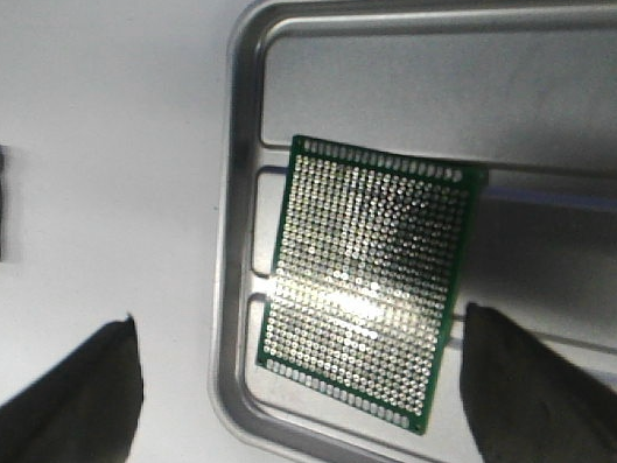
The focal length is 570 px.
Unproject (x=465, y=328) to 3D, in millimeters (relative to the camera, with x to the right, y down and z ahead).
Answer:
(30, 19, 114)

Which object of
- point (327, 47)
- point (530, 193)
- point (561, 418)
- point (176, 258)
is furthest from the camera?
point (176, 258)

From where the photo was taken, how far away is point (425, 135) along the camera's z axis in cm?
16.5

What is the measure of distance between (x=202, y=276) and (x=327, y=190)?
62mm

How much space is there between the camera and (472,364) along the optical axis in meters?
0.11

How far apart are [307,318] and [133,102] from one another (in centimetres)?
10.7

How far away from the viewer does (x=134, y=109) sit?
0.714 ft

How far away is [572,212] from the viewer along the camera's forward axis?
0.15m

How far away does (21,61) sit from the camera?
0.24m

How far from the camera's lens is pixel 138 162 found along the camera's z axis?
0.722 feet

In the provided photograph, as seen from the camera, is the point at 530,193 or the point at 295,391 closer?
the point at 530,193

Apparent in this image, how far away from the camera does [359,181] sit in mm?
174

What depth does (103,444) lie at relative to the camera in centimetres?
9.7

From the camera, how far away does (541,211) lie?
0.15 metres

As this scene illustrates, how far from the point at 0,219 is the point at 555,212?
232 mm

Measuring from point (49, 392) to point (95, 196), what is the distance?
159 mm

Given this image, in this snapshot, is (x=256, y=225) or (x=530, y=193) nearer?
(x=530, y=193)

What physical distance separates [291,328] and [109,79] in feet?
0.40

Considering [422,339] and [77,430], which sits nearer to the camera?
[77,430]

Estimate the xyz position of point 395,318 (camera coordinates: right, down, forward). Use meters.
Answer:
(0.026, 0.026, 0.174)

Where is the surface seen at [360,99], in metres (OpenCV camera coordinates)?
(0.016, -0.040, 0.173)

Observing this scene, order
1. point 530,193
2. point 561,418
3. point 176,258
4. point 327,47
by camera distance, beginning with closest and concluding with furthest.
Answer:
point 561,418 < point 530,193 < point 327,47 < point 176,258

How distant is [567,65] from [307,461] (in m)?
0.14
